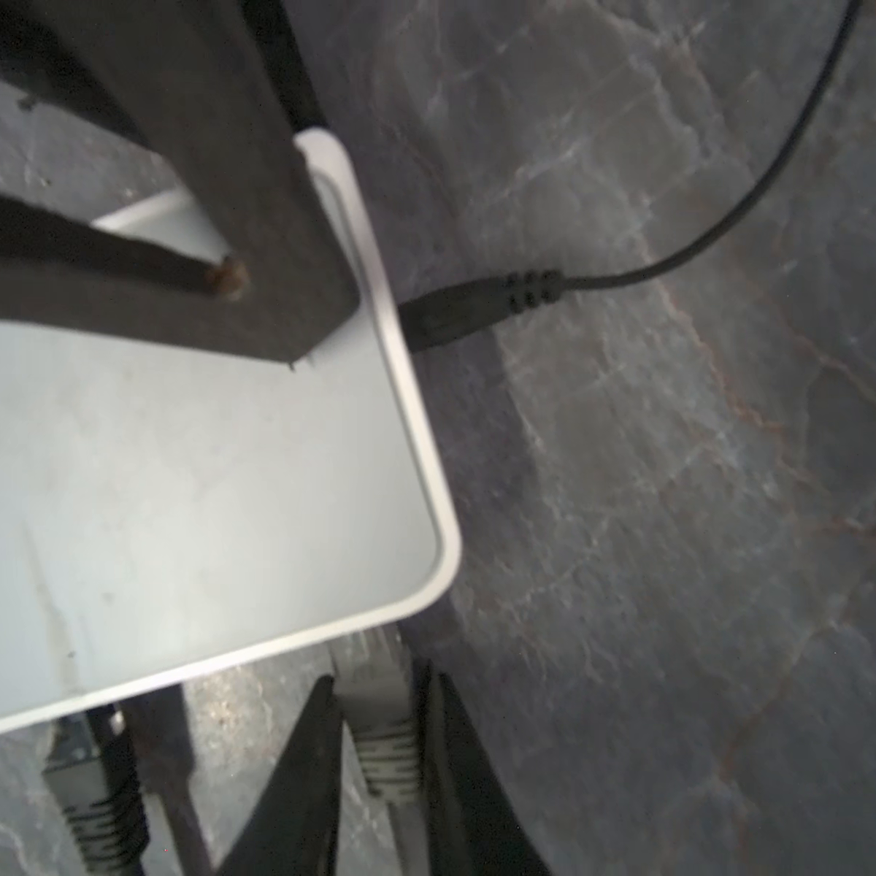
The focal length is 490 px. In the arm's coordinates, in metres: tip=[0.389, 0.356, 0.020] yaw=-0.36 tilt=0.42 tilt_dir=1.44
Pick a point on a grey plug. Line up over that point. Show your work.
Grey plug: pixel (381, 728)
Spot straight below the gripper: (374, 701)
Error right in the image ~ 0.002 m
Error up in the image ~ 0.001 m
Image right, in the arm's axes = (cos(yaw), sin(yaw)) = (cos(-0.36), sin(-0.36)) = (0.936, -0.352)
Image up, in the arm's axes = (-sin(yaw), cos(yaw)) = (0.352, 0.936)
Move = error right * image right + error up * image up = 0.002 * (0.936, -0.352) + 0.001 * (0.352, 0.936) = (0.002, 0.000) m
New position = tip + move = (0.389, 0.356) + (0.002, 0.000) = (0.391, 0.356) m
Distance to move = sqrt(0.002**2 + 0.000**2) = 0.002 m
Lined up before moving (within 0.02 m)? 0.002 < 0.02, so yes
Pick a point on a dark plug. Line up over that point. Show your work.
Dark plug: pixel (85, 764)
Spot straight below the gripper: (374, 701)
Error right in the image ~ -0.054 m
Error up in the image ~ -0.010 m
Image right, in the arm's axes = (cos(yaw), sin(yaw)) = (cos(-0.36), sin(-0.36)) = (0.936, -0.352)
Image up, in the arm's axes = (-sin(yaw), cos(yaw)) = (0.352, 0.936)
Move = error right * image right + error up * image up = -0.054 * (0.936, -0.352) + (-0.010) * (0.352, 0.936) = (-0.054, 0.010) m
New position = tip + move = (0.389, 0.356) + (-0.054, 0.010) = (0.335, 0.366) m
Distance to move = sqrt((-0.054)**2 + 0.010**2) = 0.055 m
Lined up before moving (within 0.02 m)? 0.055 >= 0.02, so no
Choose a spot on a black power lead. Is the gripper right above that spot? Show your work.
Black power lead: pixel (469, 304)
Spot straight below the gripper: (374, 701)
Error right in the image ~ 0.016 m
Error up in the image ~ 0.070 m
Image right, in the arm's axes = (cos(yaw), sin(yaw)) = (cos(-0.36), sin(-0.36)) = (0.936, -0.352)
Image up, in the arm's axes = (-sin(yaw), cos(yaw)) = (0.352, 0.936)
Move = error right * image right + error up * image up = 0.016 * (0.936, -0.352) + 0.070 * (0.352, 0.936) = (0.040, 0.060) m
New position = tip + move = (0.389, 0.356) + (0.040, 0.060) = (0.429, 0.416) m
Distance to move = sqrt(0.040**2 + 0.060**2) = 0.072 m
Lined up (within 0.02 m)? 0.072 >= 0.02, so no
